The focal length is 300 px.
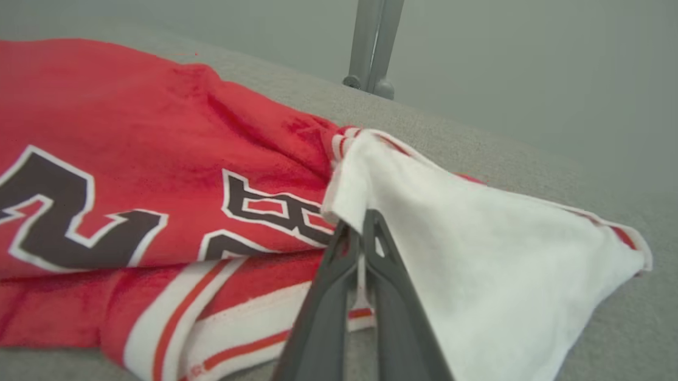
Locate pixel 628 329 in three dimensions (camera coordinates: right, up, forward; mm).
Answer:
(139, -67, 132)

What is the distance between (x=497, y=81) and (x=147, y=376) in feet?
1.709

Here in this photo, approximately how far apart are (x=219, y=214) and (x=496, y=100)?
1.572ft

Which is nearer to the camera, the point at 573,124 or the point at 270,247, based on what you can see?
the point at 270,247

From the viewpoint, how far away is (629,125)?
40.8 cm

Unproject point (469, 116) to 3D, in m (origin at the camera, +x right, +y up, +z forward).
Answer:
(0.222, 0.126, 0.501)

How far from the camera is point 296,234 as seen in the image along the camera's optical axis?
0.426ft

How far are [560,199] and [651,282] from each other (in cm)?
6.8

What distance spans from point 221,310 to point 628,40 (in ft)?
1.758

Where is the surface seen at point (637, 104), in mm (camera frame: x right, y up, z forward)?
(417, 120, 390)

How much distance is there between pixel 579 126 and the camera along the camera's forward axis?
438mm

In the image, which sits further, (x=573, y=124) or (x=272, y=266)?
(x=573, y=124)

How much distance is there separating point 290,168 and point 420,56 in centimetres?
41.0

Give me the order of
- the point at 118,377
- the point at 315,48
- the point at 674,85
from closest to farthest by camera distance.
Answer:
the point at 118,377
the point at 674,85
the point at 315,48

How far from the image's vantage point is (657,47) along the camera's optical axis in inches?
13.62

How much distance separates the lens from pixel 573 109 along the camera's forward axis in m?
0.428

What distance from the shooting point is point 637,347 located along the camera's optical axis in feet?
0.414

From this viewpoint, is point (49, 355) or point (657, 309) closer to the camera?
point (49, 355)

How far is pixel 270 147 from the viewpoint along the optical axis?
165mm

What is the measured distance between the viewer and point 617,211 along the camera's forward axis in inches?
7.81

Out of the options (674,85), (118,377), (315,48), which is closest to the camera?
(118,377)

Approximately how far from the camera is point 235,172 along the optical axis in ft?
0.504

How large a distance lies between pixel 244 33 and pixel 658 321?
0.643m
